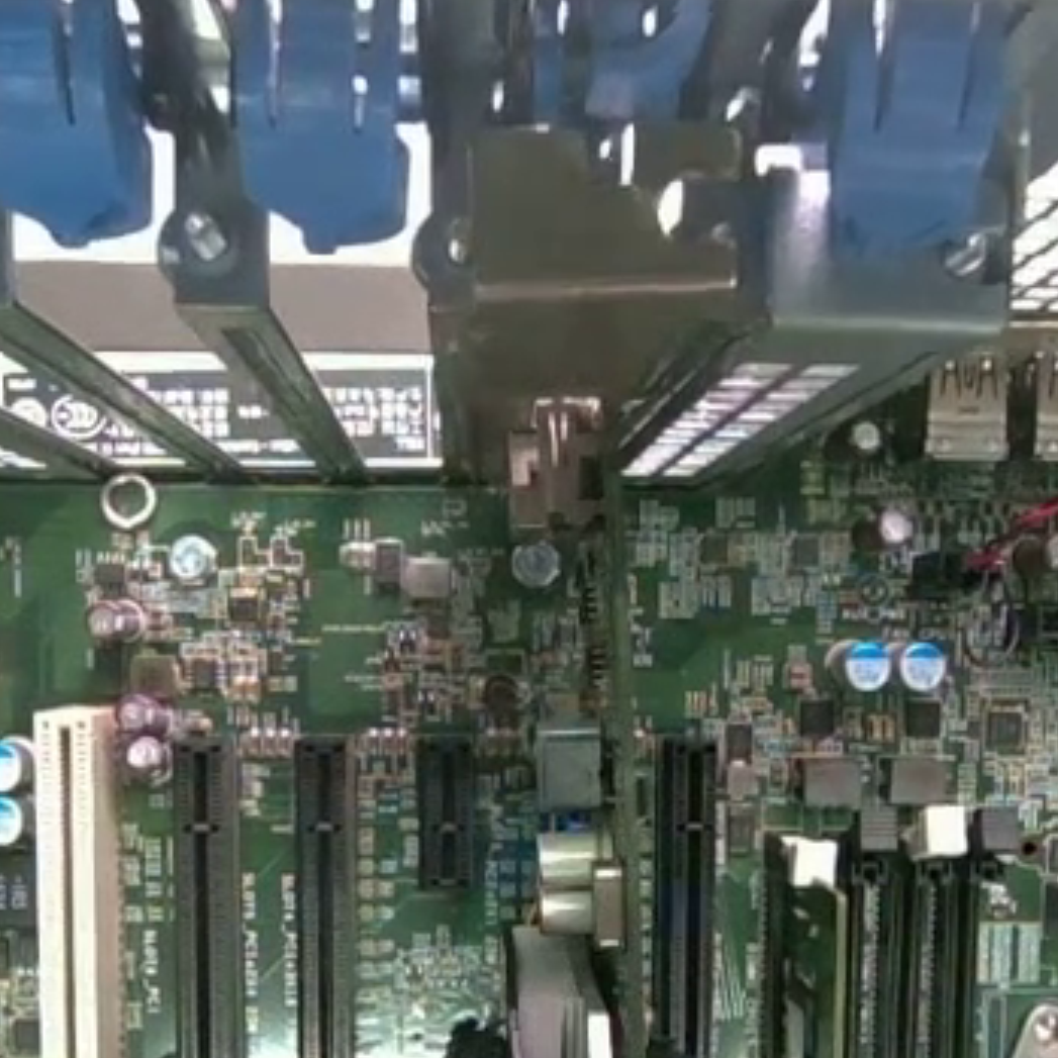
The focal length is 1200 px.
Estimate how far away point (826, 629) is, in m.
0.21
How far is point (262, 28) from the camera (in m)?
0.08
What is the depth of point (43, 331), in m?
0.11
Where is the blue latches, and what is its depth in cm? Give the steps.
Position in the image: (316, 86)
Opposite edges: (234, 121), (394, 108)
Size in the image = √((394 - 234)² + (121 - 108)²) = 161 px
True size ≈ 1.1 cm
Distance = focal length · true size / size in the image = 1200 · 1.1 / 161 = 8.2 cm
